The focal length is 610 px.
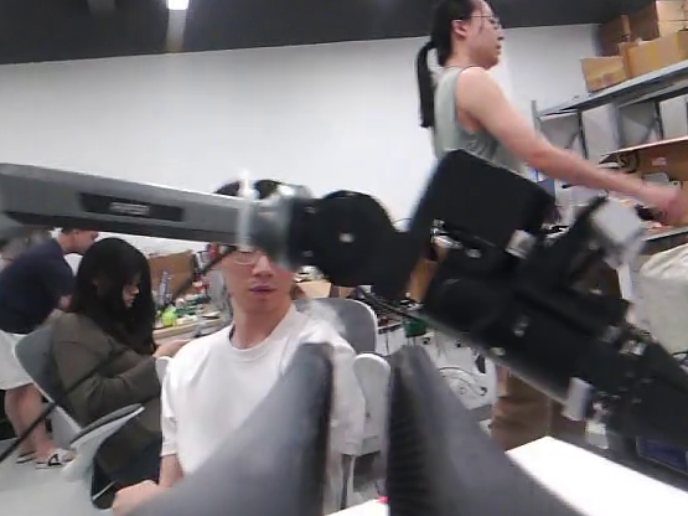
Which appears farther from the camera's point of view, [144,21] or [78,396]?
[144,21]

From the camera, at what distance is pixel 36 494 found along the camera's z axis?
2679 millimetres

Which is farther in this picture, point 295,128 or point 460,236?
point 295,128

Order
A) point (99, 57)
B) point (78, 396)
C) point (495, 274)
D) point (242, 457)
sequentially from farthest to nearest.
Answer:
point (99, 57)
point (78, 396)
point (495, 274)
point (242, 457)

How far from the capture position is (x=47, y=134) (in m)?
3.541

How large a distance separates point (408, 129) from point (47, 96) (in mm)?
2231

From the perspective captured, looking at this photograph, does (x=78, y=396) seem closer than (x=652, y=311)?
Yes

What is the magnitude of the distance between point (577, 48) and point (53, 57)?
3.686m

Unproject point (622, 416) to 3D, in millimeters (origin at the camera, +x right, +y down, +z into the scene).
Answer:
(138, 78, 302)

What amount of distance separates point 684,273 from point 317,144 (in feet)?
7.325

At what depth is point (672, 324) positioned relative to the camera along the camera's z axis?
2.928 meters

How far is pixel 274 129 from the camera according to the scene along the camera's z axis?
12.649 feet

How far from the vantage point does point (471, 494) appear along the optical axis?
7.2 centimetres

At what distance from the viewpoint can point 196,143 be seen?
12.271 feet

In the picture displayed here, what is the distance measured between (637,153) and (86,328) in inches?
123.21

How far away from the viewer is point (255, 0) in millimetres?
3762

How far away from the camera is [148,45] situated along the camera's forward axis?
3.663 metres

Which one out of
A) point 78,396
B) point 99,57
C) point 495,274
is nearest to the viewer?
point 495,274

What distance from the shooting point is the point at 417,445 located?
8.8cm

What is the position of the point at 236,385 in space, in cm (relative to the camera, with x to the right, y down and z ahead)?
(-17.0, 20.0, 97.0)

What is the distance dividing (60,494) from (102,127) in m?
2.039

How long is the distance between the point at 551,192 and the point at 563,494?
51.1cm

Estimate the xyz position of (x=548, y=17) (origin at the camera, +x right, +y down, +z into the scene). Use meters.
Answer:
(1.562, -1.833, 4.537)
